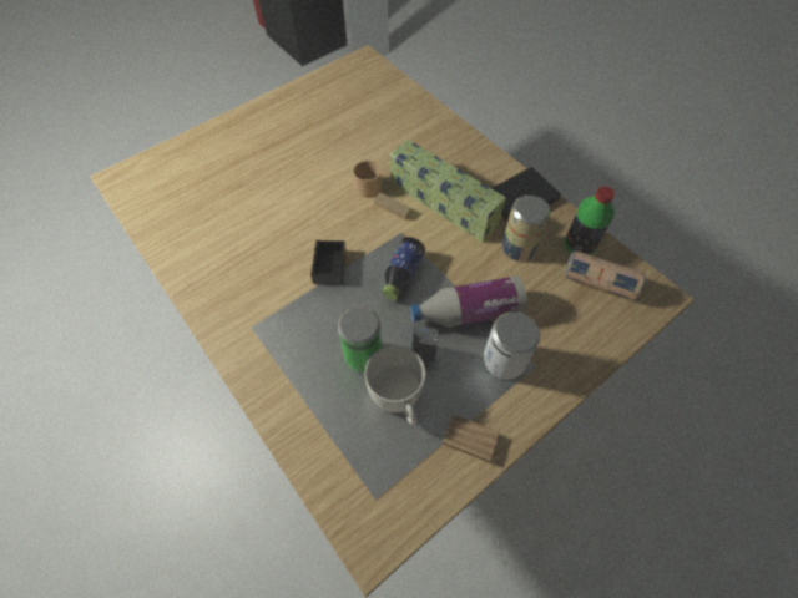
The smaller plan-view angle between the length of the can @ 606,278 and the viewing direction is 66 deg.
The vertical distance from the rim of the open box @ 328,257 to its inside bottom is 25mm.
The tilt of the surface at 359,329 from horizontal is 0 deg.
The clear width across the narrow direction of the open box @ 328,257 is 46mm.
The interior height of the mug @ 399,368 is 70mm.
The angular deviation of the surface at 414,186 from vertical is 0 deg.
